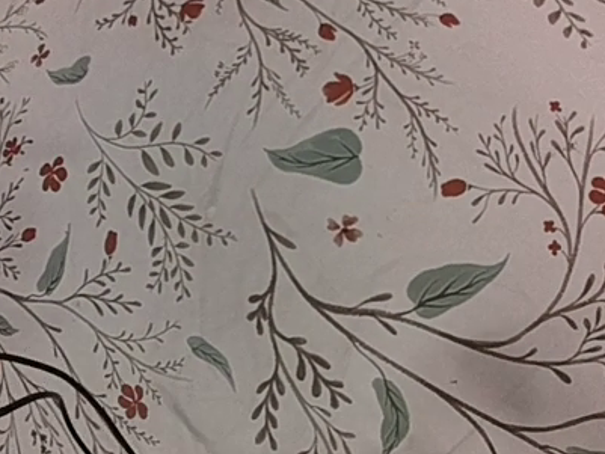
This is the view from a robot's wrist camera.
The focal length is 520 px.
Q: Estimate how far from the lens the surface at [290, 435] is. Tell me briefly.
A: I'd estimate 6.3 inches.
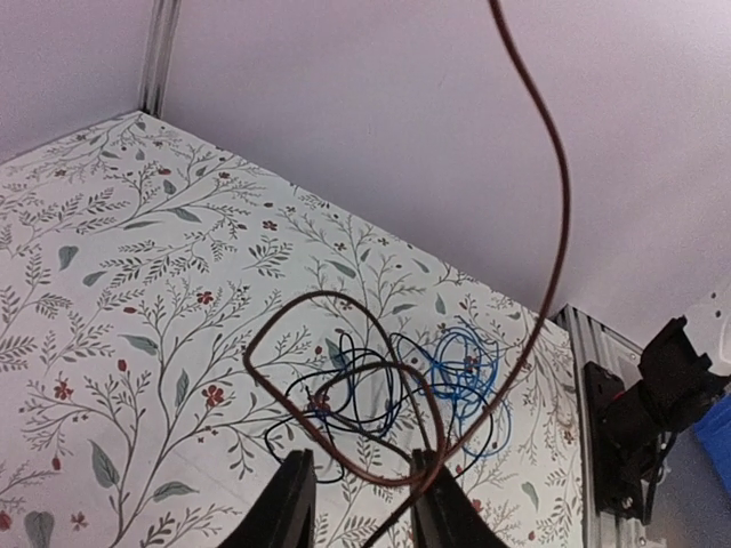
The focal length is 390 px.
Q: Estimate how far from the lens the surface at [427, 70] is. Tell me briefly.
A: I'd estimate 16.5 inches.
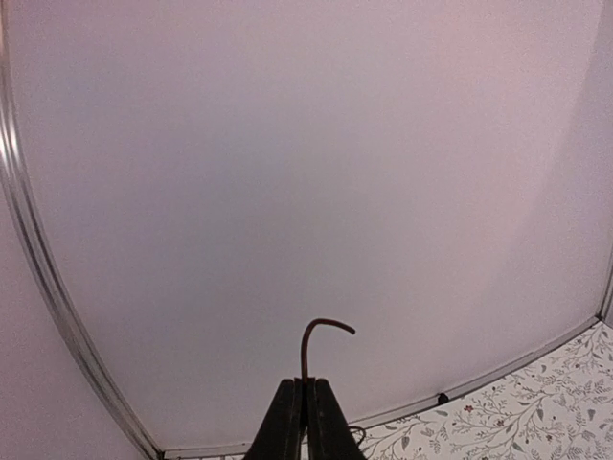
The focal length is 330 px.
Q: Estimate how far from the lens the surface at [370, 12] is. Tell me briefly.
A: I'd estimate 14.1 inches.
